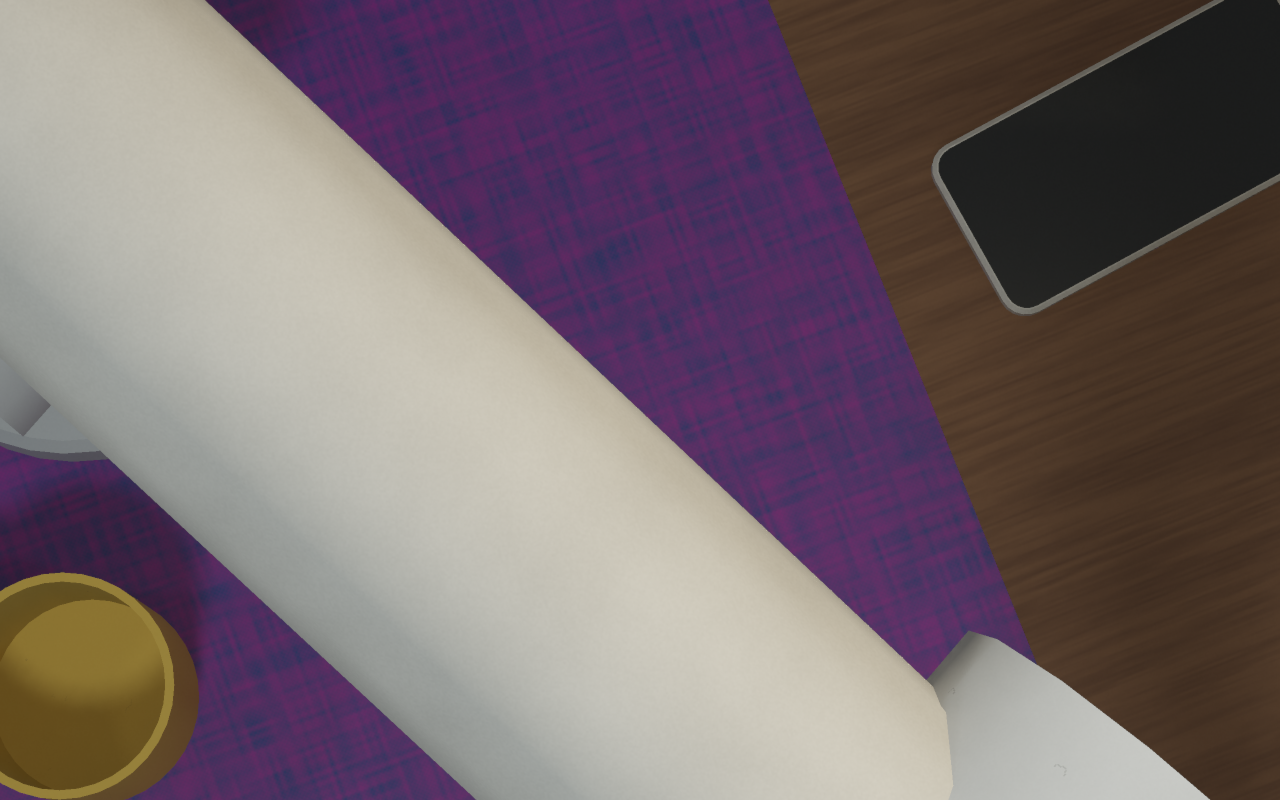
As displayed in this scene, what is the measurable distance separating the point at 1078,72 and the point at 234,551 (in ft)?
2.426

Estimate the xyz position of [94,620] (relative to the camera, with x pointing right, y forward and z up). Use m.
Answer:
(-0.192, 1.467, -0.078)

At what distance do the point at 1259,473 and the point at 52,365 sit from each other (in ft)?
2.480

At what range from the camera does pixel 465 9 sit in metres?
1.499

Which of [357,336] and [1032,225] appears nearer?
[357,336]

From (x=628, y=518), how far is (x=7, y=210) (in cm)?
13.3

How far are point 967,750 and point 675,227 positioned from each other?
0.687m

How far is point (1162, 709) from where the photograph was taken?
1471 mm

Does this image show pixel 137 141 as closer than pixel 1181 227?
Yes

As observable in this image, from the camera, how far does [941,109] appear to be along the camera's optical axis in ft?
4.908

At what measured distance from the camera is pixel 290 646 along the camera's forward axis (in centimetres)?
147.1

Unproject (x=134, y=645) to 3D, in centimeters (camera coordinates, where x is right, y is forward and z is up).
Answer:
(-17.8, 146.6, -8.7)

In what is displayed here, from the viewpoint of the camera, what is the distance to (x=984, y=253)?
4.861 ft

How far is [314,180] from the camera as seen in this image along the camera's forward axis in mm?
801

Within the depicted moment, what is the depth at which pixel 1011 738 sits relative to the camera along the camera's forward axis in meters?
0.812

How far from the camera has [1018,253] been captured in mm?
1482

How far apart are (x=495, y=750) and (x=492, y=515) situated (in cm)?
4.8

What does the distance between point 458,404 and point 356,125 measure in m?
0.707

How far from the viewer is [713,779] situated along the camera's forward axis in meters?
0.800

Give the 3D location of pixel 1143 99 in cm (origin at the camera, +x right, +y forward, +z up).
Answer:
(18.0, 148.9, 10.8)

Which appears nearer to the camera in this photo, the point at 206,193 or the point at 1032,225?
the point at 206,193
